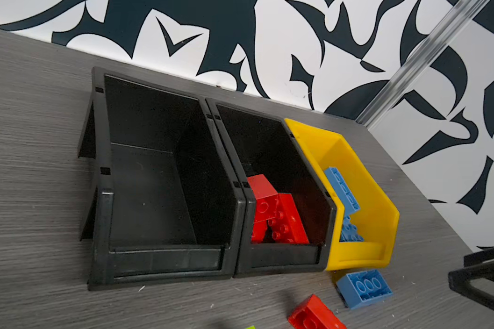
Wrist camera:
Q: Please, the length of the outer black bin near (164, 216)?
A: It's about 181 mm long.
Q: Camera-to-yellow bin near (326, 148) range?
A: It's roughly 481 mm from the lens.
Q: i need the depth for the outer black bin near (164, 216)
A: Its depth is about 323 mm.
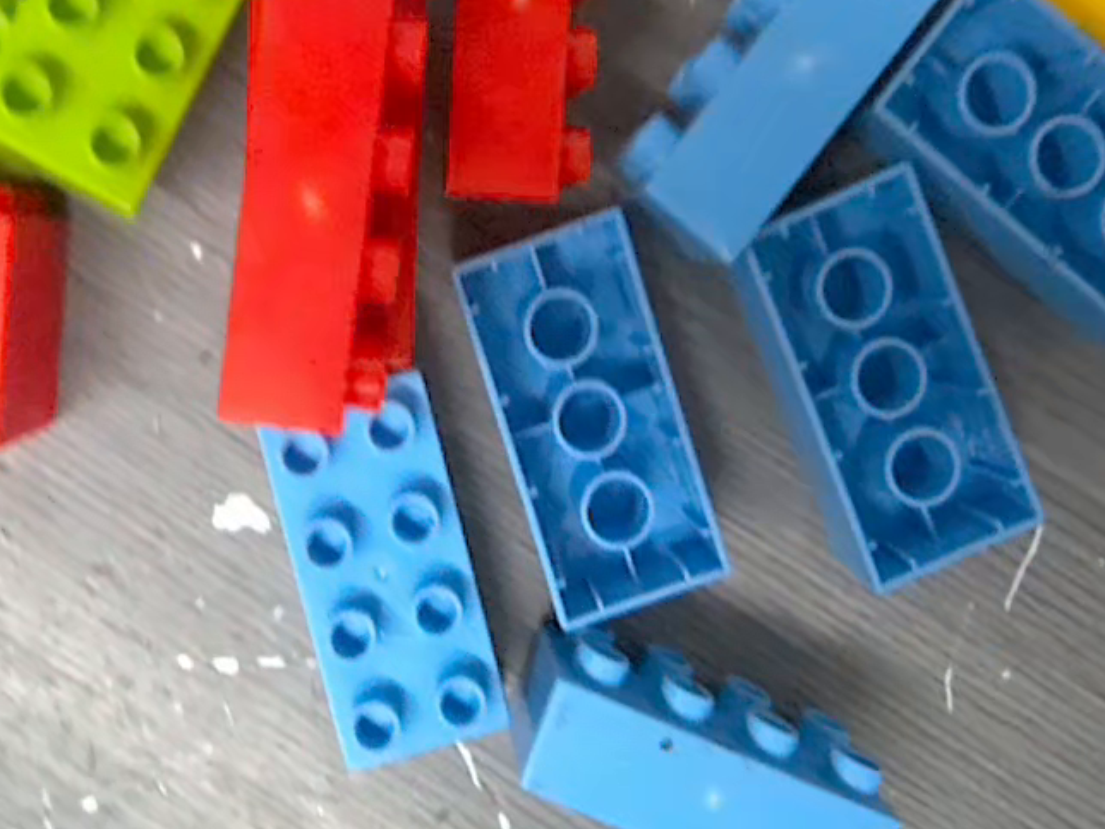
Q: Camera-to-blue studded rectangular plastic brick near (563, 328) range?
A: It's roughly 211 mm from the lens.
